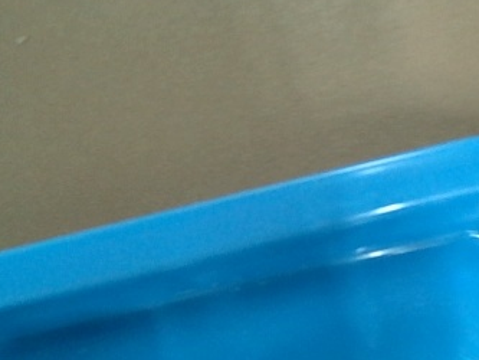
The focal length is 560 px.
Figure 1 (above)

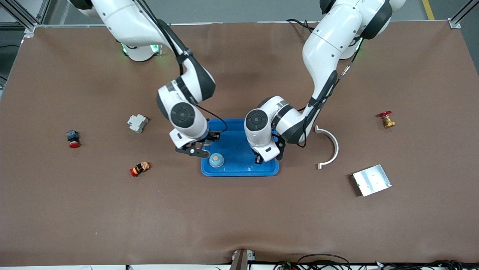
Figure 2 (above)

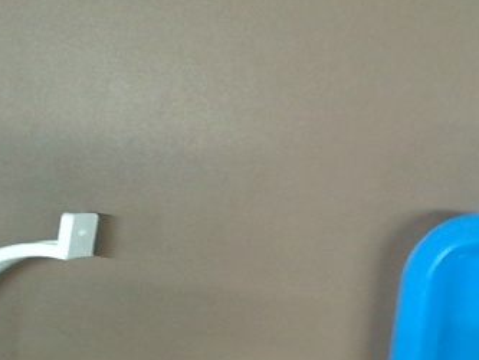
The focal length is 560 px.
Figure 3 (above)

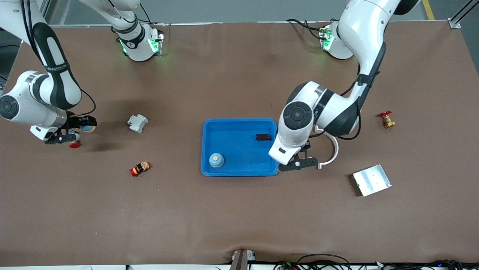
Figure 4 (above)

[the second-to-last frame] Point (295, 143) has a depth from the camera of 302 millimeters.
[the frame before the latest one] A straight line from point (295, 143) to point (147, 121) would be 84 millimeters long.
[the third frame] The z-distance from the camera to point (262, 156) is 308 millimeters.
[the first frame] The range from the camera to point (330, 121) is 165 millimeters.
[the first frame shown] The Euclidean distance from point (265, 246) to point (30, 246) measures 57 millimeters.
